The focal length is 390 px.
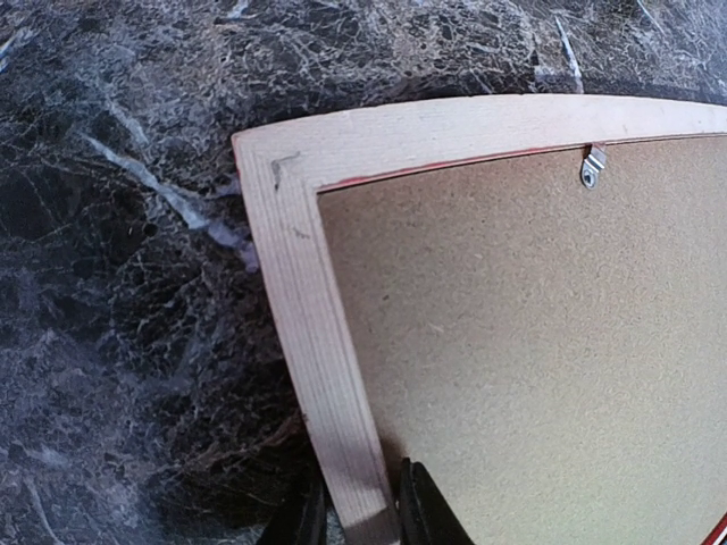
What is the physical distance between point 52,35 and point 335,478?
15.0cm

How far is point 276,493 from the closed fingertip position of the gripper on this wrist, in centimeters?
2.7

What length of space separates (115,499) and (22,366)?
0.047 meters

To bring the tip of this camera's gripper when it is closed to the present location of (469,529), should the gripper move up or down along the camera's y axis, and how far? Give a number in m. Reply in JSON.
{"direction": "down", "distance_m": 0.029}

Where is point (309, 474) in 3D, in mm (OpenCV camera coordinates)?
(-10, 47, 84)

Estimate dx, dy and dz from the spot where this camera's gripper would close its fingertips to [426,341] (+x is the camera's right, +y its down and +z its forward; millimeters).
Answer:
(16, -37, 7)

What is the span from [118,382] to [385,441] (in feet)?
0.239

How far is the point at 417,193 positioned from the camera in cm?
9.8

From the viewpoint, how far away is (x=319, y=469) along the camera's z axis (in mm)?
85

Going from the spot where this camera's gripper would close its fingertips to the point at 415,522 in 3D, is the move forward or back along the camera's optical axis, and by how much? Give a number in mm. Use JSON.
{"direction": "back", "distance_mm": 25}

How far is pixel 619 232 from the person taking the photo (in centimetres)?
11.4

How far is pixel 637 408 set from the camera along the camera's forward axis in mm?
119

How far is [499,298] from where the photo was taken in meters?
0.103

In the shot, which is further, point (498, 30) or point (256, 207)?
point (498, 30)

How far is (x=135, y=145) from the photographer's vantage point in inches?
3.44

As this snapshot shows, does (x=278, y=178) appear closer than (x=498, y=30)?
Yes

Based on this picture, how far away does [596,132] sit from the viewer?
104 mm

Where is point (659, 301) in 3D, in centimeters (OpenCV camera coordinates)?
(12.0, 1.1, 12.0)

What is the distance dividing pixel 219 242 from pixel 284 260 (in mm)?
21

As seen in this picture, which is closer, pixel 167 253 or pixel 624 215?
pixel 167 253

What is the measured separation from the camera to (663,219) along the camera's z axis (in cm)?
12.1

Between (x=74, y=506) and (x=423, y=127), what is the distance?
5.84 inches

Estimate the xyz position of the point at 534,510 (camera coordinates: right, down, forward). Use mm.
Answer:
(63, 82, 108)

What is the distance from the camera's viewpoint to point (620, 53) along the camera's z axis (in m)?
0.133

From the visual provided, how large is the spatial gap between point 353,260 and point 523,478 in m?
0.089
